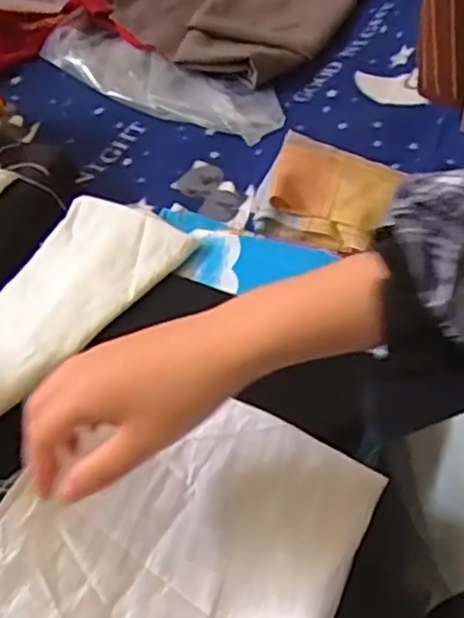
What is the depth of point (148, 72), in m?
0.804
